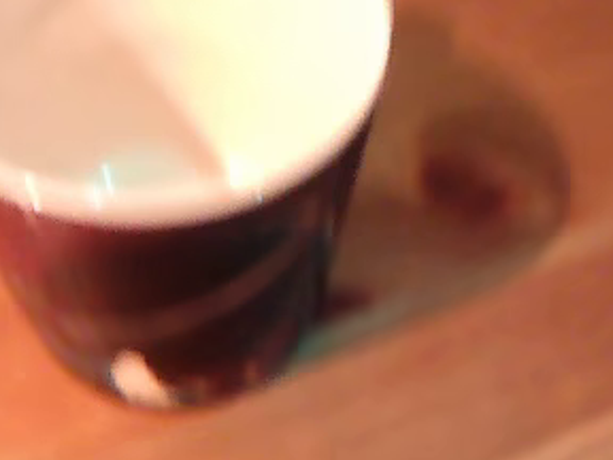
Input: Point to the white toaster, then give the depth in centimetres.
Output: I can't answer that: there isn't a white toaster in the photo.
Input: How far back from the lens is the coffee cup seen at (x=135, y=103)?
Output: 22.4 cm or so.
